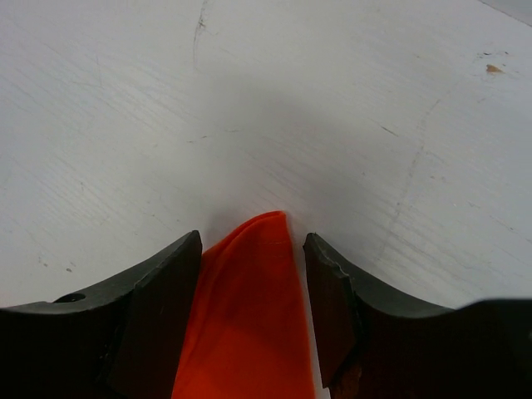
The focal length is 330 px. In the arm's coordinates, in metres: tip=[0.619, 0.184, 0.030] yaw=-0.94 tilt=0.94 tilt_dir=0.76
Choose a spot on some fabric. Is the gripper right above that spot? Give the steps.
Fabric: at (246, 349)
Going straight down, the gripper lands at: (253, 240)
Gap right in the image ≈ -0.004 m
Gap up in the image ≈ -0.053 m
Image right, in the arm's axes = (cos(yaw), sin(yaw)) = (cos(-0.94), sin(-0.94)) = (0.590, -0.808)
Image up, in the arm's axes = (-sin(yaw), cos(yaw)) = (0.808, 0.590)
Move = gap right · image right + gap up · image up = -0.004 · (0.590, -0.808) + (-0.053) · (0.808, 0.590) = (-0.045, -0.028) m
Target = tip + move = (0.619, 0.184) + (-0.045, -0.028) = (0.574, 0.156) m
Length of the move = √((-0.045)² + (-0.028)²) = 0.053 m
Lined up (within 0.02 m)? 0.053 ≥ 0.02, so no
